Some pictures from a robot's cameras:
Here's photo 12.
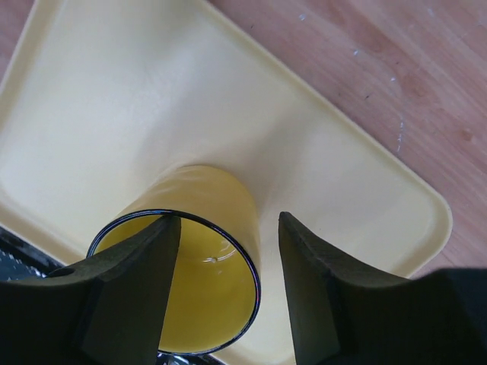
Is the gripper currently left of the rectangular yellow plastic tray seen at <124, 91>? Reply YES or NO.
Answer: NO
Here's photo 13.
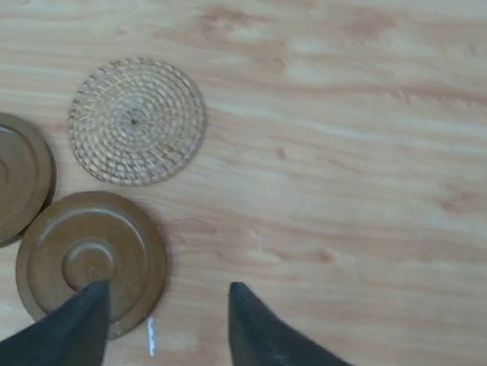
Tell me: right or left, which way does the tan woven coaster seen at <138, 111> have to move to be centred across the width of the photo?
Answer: right
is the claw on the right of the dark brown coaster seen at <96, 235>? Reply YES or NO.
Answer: YES
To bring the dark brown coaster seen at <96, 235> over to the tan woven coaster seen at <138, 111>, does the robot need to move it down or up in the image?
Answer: up
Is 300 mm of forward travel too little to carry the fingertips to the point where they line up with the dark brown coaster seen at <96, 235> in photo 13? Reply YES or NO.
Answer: NO
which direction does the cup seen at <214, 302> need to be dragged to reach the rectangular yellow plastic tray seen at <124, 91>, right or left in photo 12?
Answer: left
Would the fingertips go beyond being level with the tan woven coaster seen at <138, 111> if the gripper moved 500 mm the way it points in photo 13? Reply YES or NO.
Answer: YES
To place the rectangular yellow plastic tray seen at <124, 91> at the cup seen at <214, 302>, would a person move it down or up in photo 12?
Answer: down
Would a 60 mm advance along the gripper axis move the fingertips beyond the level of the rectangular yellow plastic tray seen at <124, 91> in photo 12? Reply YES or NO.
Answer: NO
